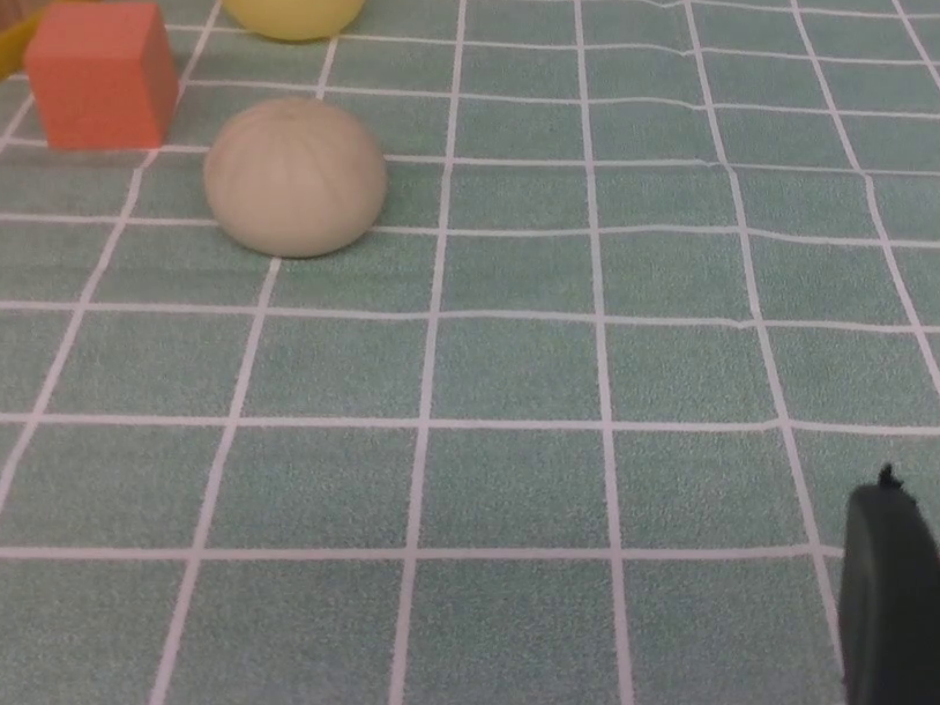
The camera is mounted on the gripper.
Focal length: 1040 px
Teleop here, how wide is the orange cube so I can set the jaws? Reply in plain English.
Somewhere near 0.048 m.

How far does the camera sit from the orange cube? Reply in plain English.
Its depth is about 0.330 m.

